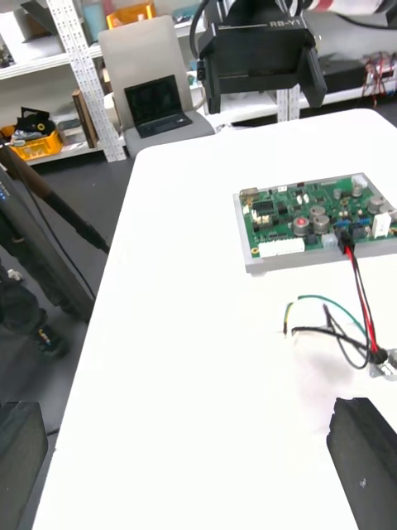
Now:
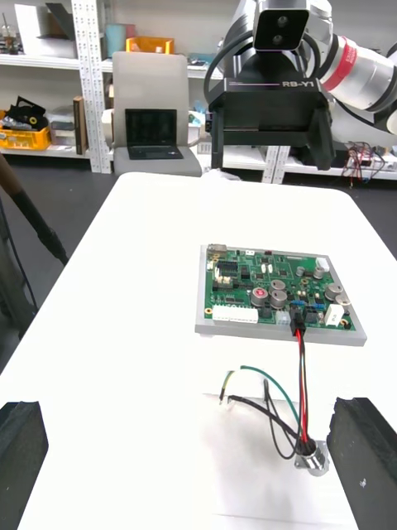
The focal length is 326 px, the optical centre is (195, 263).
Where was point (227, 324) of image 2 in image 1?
[275, 258]
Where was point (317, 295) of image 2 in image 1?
[359, 211]
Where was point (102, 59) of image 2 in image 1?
[89, 45]
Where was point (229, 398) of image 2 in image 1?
[293, 331]
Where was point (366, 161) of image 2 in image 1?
[387, 71]
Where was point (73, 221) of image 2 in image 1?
[103, 213]
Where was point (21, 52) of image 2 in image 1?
[12, 62]
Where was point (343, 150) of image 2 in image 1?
[358, 67]
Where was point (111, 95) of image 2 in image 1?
[106, 80]
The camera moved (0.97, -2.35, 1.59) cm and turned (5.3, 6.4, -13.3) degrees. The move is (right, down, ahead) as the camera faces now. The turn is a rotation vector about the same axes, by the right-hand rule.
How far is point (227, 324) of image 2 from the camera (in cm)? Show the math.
Match in image 1: (275, 258)
Lens distortion: small
Without the rotation = (275, 258) rotated by (-5.3, -6.4, 13.3) degrees = (233, 302)
Shift in y = 302 - 324 = -22 px
Pixels from centre = 302 - 263 = 39 px
Depth = (focal length * move down - pixels from centre * move ahead) / shift = (326 * (-2.35) - 39 * 1.59) / (-22) = (-766.1 - 62.01) / (-22) = -828.11 / (-22) = 37.6 cm
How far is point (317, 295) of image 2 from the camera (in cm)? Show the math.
Match in image 1: (359, 211)
Lens distortion: small
Without the rotation = (359, 211) rotated by (-5.3, -6.4, 13.3) degrees = (319, 276)
Shift in y = 276 - 295 = -19 px
Pixels from centre = 276 - 263 = 13 px
Depth = (focal length * move down - pixels from centre * move ahead) / shift = (326 * (-2.35) - 13 * 1.59) / (-19) = (-766.1 - 20.67) / (-19) = -786.77 / (-19) = 41.4 cm
